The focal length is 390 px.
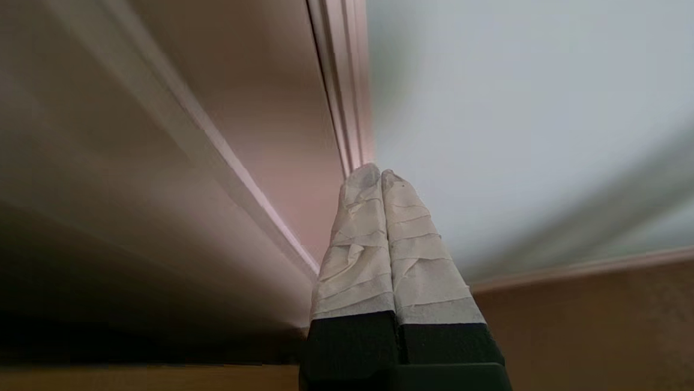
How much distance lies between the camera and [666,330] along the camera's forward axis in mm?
738

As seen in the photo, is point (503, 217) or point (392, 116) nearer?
point (392, 116)

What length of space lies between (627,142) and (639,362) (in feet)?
2.068

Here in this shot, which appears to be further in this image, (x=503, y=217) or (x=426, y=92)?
(x=503, y=217)

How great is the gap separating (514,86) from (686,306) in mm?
811

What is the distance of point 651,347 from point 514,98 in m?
0.761

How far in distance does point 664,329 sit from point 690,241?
0.591 feet

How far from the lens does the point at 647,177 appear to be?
381mm

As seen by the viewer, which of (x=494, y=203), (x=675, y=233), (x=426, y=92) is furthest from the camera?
(x=675, y=233)

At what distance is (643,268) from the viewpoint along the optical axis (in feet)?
2.579

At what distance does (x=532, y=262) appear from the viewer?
2.214ft

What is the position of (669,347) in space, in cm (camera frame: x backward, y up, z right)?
(-72.7, -28.2, 59.9)

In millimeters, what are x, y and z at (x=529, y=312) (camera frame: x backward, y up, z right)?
(-772, -230, 362)

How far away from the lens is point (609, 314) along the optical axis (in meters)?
0.758

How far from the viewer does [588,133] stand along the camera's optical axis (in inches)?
11.22

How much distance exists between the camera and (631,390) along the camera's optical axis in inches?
27.99

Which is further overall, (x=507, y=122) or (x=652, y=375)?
(x=652, y=375)

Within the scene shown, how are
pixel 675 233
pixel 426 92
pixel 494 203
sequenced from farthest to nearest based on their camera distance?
pixel 675 233
pixel 494 203
pixel 426 92

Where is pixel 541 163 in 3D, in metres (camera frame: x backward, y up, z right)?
(-0.317, 0.026, 0.157)

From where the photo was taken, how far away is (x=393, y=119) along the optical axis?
0.765 ft

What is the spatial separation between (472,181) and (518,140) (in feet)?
0.184

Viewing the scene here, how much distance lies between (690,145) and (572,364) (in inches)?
21.86

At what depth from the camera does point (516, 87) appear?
0.227 metres
